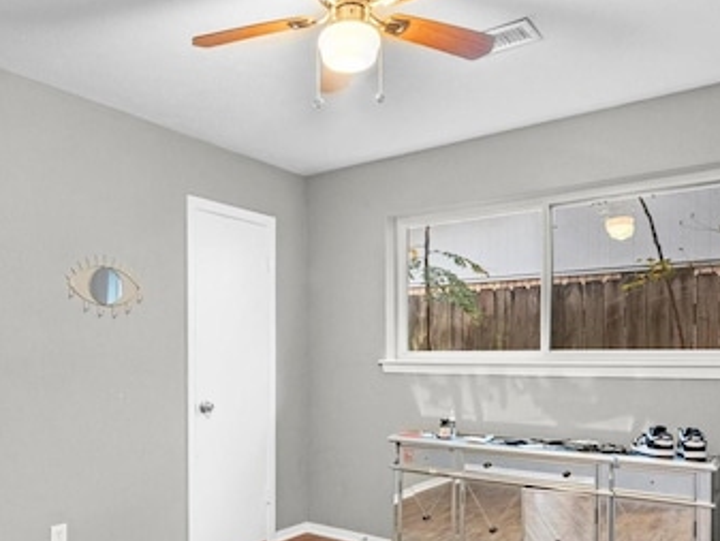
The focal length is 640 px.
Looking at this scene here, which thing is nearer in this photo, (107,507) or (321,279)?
(107,507)

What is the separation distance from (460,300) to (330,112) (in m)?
1.47

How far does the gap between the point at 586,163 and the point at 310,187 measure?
1.90 meters

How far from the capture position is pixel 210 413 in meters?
3.78

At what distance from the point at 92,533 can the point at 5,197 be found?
1.69 meters

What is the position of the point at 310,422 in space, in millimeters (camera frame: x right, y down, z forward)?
(-364, 1105, 4529)

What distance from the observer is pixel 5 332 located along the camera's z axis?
2780 mm

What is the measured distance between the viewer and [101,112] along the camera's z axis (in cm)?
336

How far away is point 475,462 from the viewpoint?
11.3 ft

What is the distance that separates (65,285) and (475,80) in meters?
2.20

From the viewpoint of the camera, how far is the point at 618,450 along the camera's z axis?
324 cm

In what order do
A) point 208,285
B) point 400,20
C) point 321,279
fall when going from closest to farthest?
point 400,20
point 208,285
point 321,279

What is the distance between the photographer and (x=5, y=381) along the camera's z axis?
2.75 metres

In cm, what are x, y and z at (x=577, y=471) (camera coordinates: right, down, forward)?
(105, 99, 314)

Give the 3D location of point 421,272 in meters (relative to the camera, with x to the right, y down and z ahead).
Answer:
(0.40, 0.03, 4.38)

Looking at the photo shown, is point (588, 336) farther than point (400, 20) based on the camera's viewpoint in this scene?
Yes

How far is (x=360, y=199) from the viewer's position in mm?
4516

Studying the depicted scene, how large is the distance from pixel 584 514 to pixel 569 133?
2.02m

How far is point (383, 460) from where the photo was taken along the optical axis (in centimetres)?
417

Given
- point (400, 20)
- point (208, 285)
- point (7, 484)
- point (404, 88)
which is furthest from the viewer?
point (208, 285)

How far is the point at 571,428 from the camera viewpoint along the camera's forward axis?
3555 millimetres

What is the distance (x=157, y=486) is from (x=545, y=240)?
8.66 ft

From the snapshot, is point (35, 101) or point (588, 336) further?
point (588, 336)
